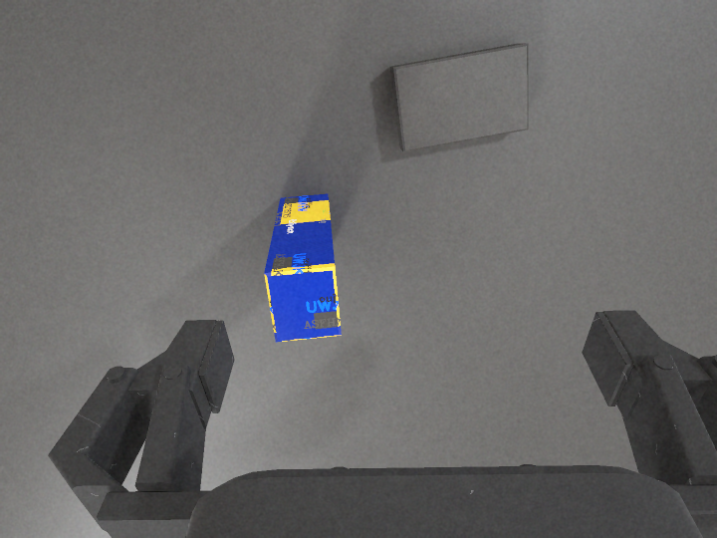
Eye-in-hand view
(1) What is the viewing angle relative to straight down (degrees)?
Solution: 26 degrees
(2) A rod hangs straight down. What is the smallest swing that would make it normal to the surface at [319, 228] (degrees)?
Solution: 90 degrees
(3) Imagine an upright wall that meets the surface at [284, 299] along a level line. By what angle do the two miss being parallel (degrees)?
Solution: 90 degrees
